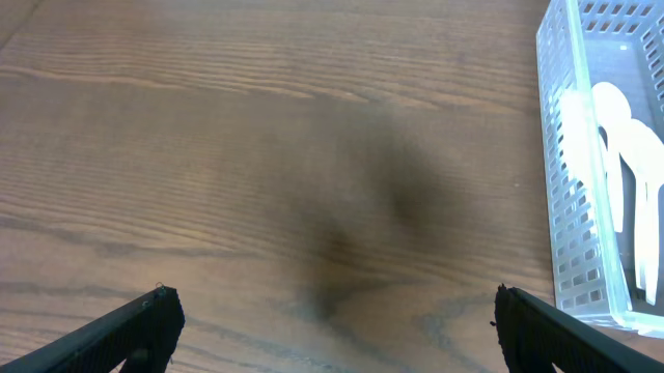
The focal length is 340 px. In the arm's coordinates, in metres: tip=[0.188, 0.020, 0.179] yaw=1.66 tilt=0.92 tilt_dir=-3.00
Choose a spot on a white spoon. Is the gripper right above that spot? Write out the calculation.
White spoon: pixel (612, 109)
Going straight down, the gripper lands at: (350, 337)
Offset right in the picture ≈ 0.264 m
Offset up in the picture ≈ 0.207 m
Picture right, in the arm's axes = (cos(yaw), sin(yaw)) = (cos(1.66), sin(1.66)) = (-0.089, 0.996)
Picture up, in the arm's axes = (-sin(yaw), cos(yaw)) = (-0.996, -0.089)
Move = offset right × picture right + offset up × picture up = 0.264 × (-0.089, 0.996) + 0.207 × (-0.996, -0.089) = (-0.230, 0.245) m
New position = tip + move = (0.188, 0.020) + (-0.230, 0.245) = (-0.042, 0.265) m
Distance to move = √((-0.230)² + 0.245²) = 0.336 m
Lined up (within 0.02 m)? 0.336 ≥ 0.02, so no
